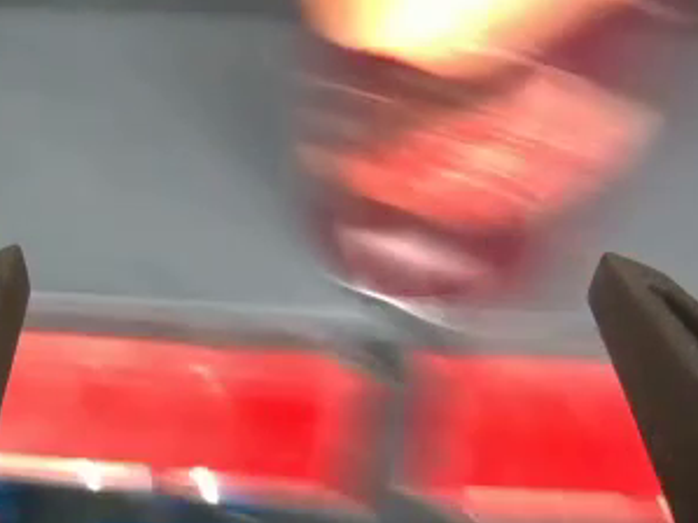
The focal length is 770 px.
How much farther into the scene does pixel (162, 73) lie than pixel (356, 295)? Round it. Tell me briefly.
Roughly 5 cm farther from the camera.
How much farther into the scene does pixel (122, 64) lie than pixel (234, 309)? Round it. Tell me briefly.
Roughly 6 cm farther from the camera.
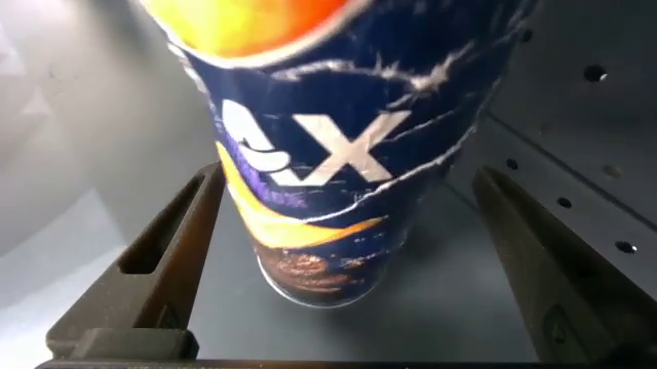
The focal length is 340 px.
How much farther into the scene does pixel (26, 46) lie than pixel (181, 182)? Round it. Tell me briefly.
Roughly 6 cm farther from the camera.
How much farther into the scene does pixel (137, 22) lie than pixel (398, 79)? Round it. Tell me briefly.
Roughly 23 cm farther from the camera.
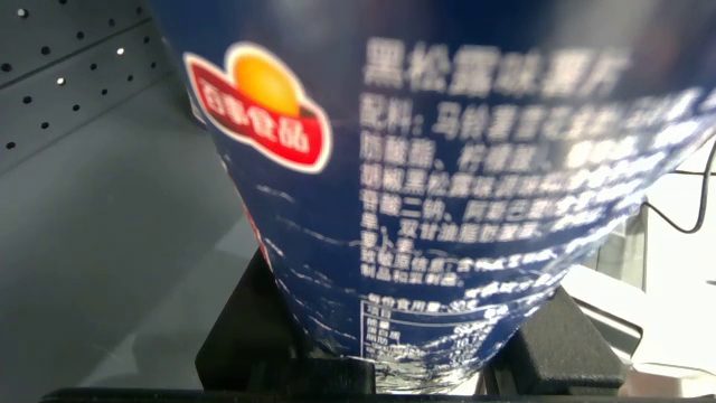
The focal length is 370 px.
How much farther into the scene does pixel (615, 278) lie than pixel (56, 254)? Round it. Tell me briefly.
Roughly 29 cm farther from the camera.
How much farther into the scene does pixel (634, 306) lie than pixel (232, 278)? Round it. Tell me briefly.
Roughly 23 cm farther from the camera.
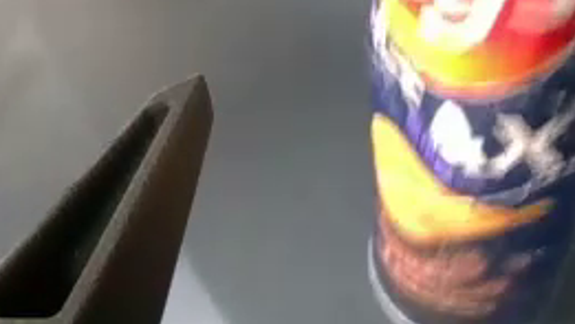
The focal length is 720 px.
How much farther into the scene does pixel (512, 236) lie than pixel (421, 40)? Round it. Tell me briefly.
Roughly 4 cm farther from the camera.
How much farther into the scene does pixel (274, 208) lie than pixel (496, 239)? Round it. Tell me briefly.
Roughly 11 cm farther from the camera.
